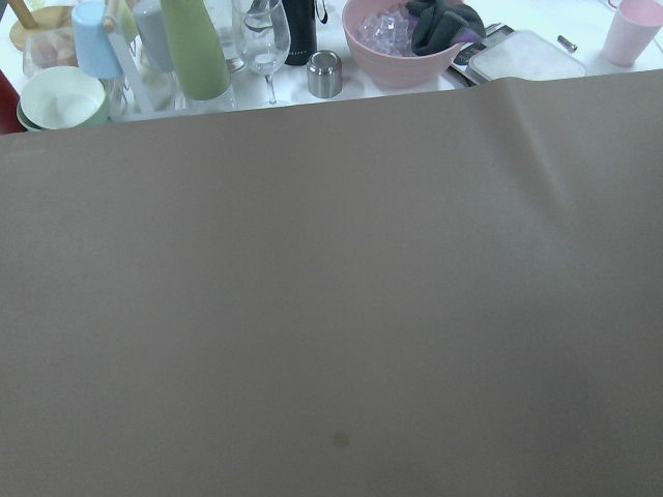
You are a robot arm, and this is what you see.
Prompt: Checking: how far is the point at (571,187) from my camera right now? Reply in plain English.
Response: The estimated depth of the point at (571,187) from the camera is 559 mm.

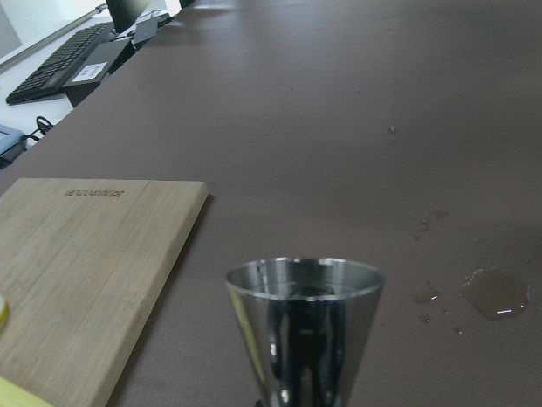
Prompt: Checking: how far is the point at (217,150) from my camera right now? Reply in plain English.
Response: The estimated depth of the point at (217,150) from the camera is 485 mm.

